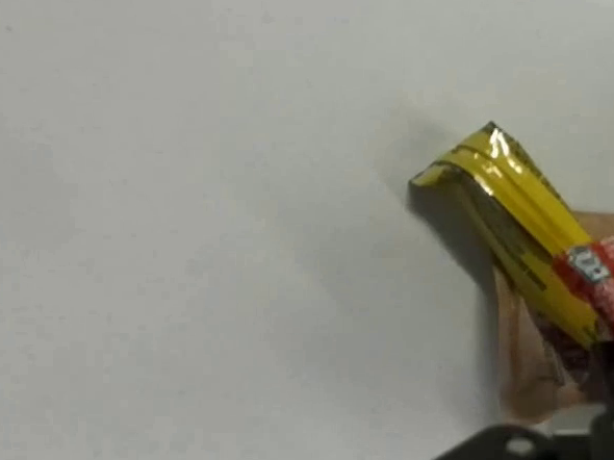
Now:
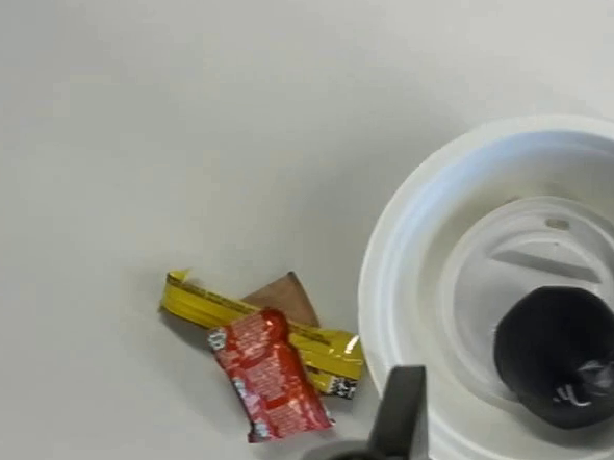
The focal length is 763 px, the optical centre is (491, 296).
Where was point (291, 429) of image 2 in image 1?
hidden
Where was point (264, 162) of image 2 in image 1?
[605, 12]
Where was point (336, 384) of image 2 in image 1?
out of view
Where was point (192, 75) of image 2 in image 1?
out of view
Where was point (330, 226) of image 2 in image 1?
out of view
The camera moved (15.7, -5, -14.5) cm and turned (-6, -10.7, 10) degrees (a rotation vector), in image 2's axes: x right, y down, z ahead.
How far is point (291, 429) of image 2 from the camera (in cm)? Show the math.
Match in image 1: hidden, so can't triangulate
Estimated depth ≈ 33.5 cm
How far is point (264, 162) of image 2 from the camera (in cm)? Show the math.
Match in image 1: (605, 12)
Lens distortion: small
Corrected for the turn = (605, 12) rotated by (6, 10.7, -10) degrees = (701, -128)
Shift in x = 701 - 264 = 437 px
Pixels from centre = 701 - 491 = 210 px
Depth = (focal length * move right - pixels from centre * move ahead) / shift = (763 * 15.7 - 210 * (-14.5)) / 437 = (11979.1 - (-3045)) / 437 = 15024.1 / 437 = 34.4 cm
